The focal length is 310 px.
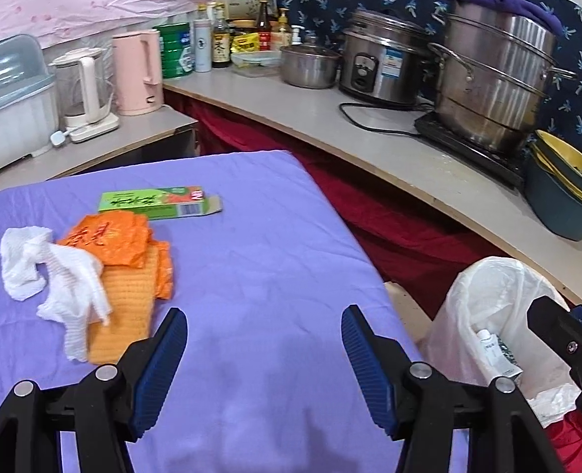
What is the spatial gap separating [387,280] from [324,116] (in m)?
0.405

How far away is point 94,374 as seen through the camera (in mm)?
66

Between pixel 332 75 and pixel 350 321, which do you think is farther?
pixel 332 75

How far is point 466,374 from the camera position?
266 mm

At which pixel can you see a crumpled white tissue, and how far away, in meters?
[55, 278], 0.263 meters

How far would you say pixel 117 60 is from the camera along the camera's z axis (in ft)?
2.096

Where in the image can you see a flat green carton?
[160, 204]

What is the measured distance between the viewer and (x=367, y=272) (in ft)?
1.235

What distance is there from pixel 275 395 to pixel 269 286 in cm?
12.6

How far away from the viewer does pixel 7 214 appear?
1.137 ft

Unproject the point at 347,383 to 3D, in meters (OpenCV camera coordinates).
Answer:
(0.056, 0.140, 0.265)

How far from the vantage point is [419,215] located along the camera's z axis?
575 mm

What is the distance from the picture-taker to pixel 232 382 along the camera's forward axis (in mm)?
251

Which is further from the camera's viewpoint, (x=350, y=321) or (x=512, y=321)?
(x=512, y=321)

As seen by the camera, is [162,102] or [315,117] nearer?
[315,117]

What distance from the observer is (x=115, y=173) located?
45.9 cm

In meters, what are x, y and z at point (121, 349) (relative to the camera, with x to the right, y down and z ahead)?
(-0.148, 0.102, 0.231)

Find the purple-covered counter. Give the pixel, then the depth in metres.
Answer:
(262, 266), 0.360 metres

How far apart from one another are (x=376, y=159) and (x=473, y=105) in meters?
0.260

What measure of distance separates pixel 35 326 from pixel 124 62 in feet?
2.357
